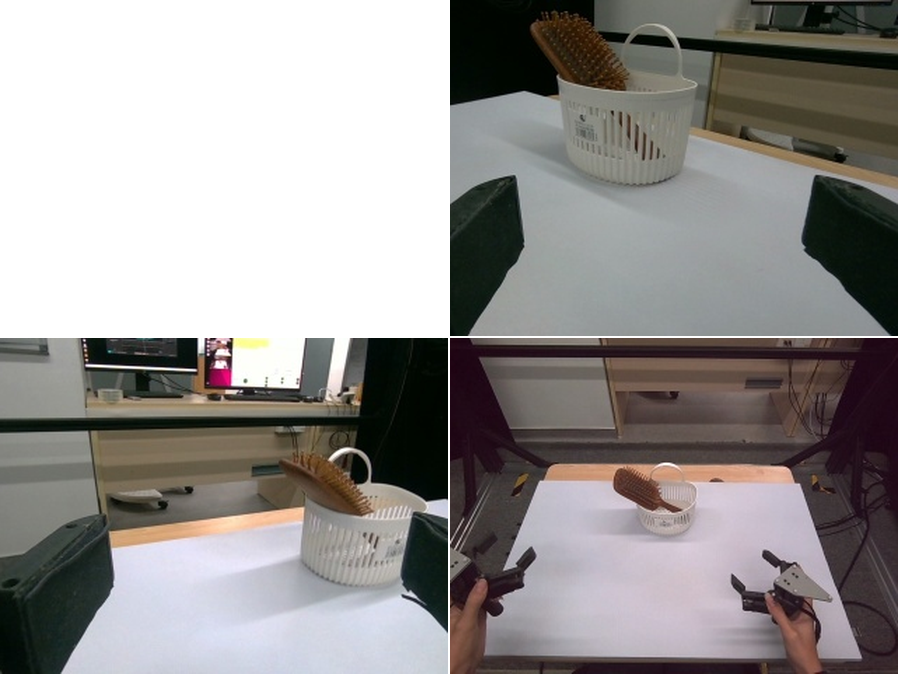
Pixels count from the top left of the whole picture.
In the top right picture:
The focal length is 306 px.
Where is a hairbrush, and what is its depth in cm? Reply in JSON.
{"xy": [578, 48], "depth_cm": 35.3}
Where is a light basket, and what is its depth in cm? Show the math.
Position in the image: (629, 132)
Opposite edges: (562, 114), (694, 98)
Apparent size = sqrt((694 - 562)^2 + (114 - 98)^2) = 133 px
Actual size: about 14.2 cm
Distance = focal length * actual size / apparent size = 306 * 14.2 / 133 = 32.7 cm
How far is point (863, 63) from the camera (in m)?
0.878
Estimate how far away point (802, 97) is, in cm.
127.7
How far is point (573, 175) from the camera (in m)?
0.345
